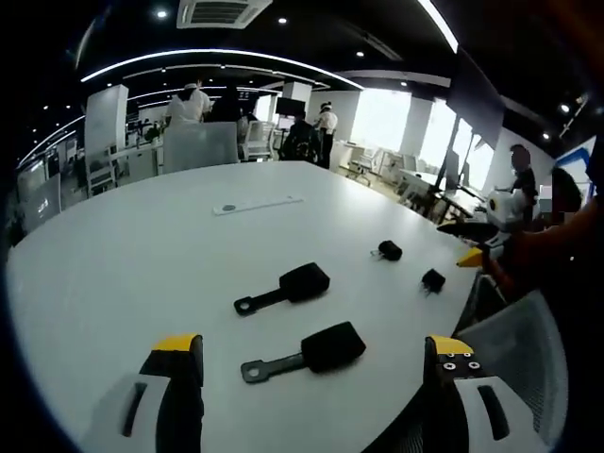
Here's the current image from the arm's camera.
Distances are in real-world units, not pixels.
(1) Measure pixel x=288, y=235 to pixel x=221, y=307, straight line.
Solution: I'd say 0.233m.
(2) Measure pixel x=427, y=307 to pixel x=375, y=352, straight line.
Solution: I'd say 0.159m.
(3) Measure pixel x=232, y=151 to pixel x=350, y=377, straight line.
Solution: I'd say 1.201m.
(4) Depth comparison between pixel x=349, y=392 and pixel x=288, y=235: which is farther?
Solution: The farther one is pixel x=288, y=235.
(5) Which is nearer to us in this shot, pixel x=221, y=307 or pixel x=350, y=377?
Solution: Pixel x=350, y=377 is the nearer one.
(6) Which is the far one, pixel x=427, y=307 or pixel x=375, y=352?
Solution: Pixel x=427, y=307 sits farther back.
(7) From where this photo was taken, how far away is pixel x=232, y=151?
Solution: That's 1.028m.
